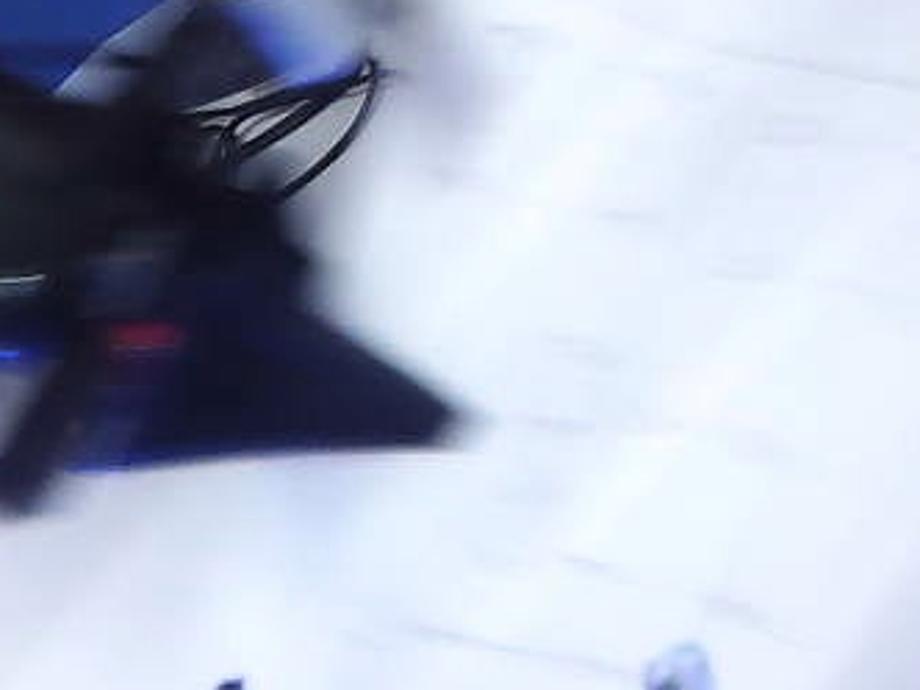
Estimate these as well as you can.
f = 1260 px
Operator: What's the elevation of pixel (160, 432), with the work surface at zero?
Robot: 17.1cm
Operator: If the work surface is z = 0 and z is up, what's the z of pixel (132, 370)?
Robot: 19.1cm
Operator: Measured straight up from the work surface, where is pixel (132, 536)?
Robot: 0.0cm
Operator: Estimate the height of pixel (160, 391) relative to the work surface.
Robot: 18.0cm
